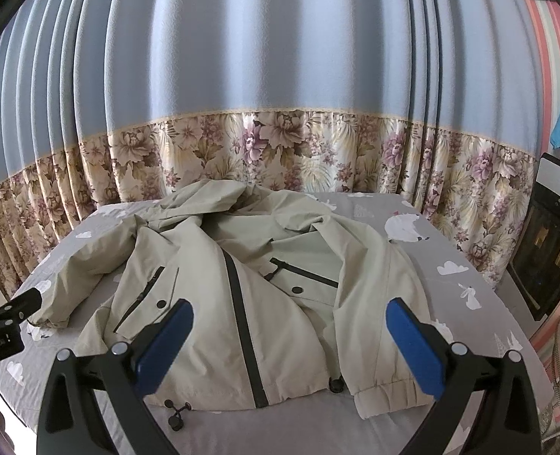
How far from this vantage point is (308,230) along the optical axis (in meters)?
0.393

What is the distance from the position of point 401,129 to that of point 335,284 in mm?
536

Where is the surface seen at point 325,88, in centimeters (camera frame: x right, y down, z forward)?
(12.6, -39.7, 57.5)

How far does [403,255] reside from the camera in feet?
1.026

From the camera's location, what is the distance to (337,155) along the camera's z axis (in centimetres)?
64.8

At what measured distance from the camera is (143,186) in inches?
28.53

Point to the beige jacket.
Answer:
(272, 285)

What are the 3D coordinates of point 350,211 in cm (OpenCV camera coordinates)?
(17.3, -4.1, 56.2)

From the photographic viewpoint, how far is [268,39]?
0.497 m

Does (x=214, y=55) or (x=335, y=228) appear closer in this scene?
(x=335, y=228)

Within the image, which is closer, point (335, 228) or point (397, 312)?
point (397, 312)

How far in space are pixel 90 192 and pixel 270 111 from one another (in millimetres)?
715

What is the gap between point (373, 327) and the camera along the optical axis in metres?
0.225

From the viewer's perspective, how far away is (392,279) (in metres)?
0.274

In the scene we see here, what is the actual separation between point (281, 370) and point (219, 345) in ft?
0.236

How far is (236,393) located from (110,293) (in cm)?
28.2

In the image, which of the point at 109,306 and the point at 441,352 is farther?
the point at 109,306

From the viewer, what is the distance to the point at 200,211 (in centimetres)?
42.4
